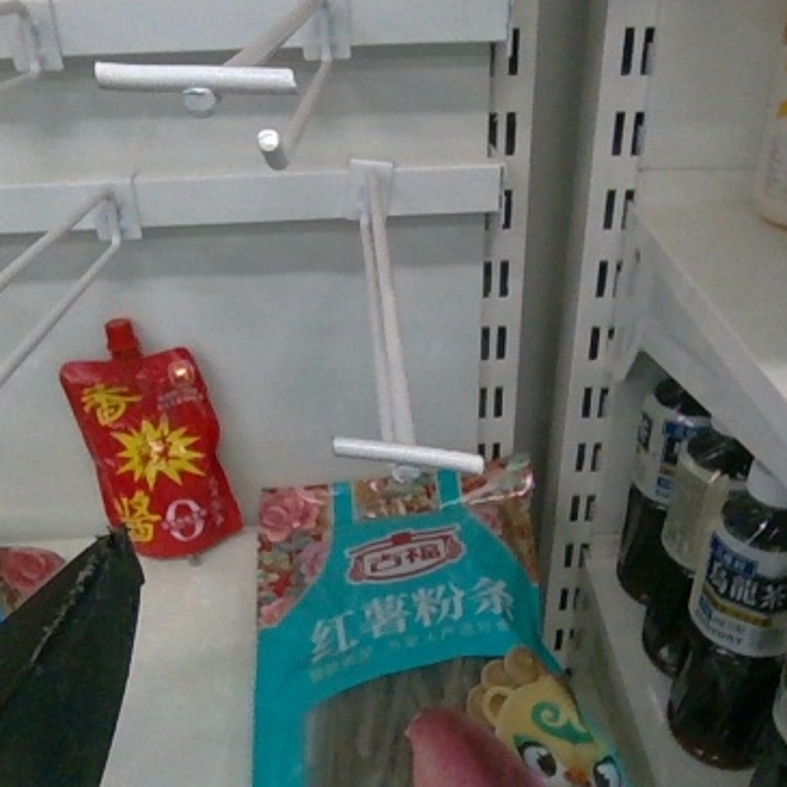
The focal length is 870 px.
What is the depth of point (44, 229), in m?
0.49
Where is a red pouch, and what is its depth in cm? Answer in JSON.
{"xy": [145, 417], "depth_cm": 58.6}
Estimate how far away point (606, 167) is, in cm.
54.9
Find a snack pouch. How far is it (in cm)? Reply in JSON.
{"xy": [423, 740], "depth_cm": 43.6}
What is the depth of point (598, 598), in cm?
67.3
